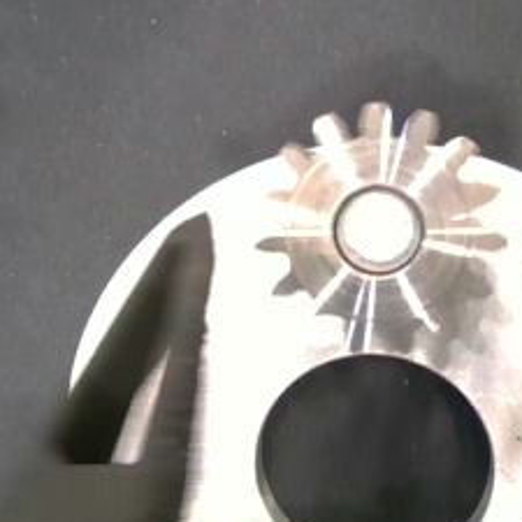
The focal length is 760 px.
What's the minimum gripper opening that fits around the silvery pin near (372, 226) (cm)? approximately 1.4 cm
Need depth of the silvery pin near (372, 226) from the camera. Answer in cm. approximately 11.8 cm
